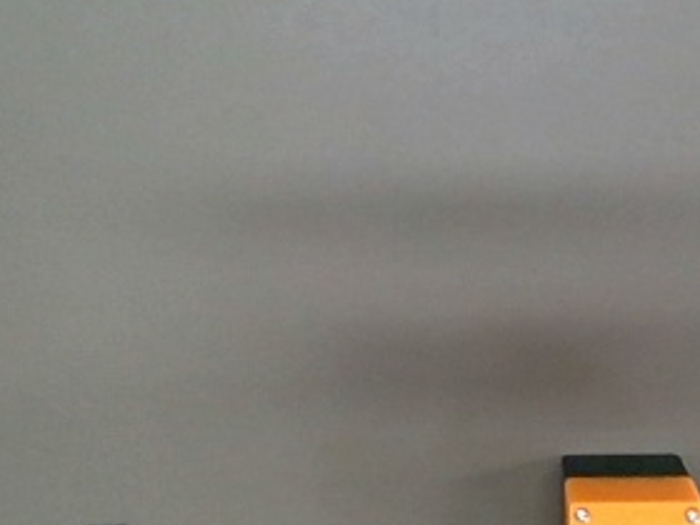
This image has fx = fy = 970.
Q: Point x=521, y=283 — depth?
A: It's roughly 21.4 inches from the lens.
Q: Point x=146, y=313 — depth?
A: It's roughly 22.8 inches from the lens.
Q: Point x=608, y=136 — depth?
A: It's roughly 20.4 inches from the lens.
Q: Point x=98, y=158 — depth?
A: It's roughly 22.1 inches from the lens.
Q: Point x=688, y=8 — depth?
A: It's roughly 19.5 inches from the lens.
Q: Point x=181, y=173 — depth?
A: It's roughly 21.9 inches from the lens.
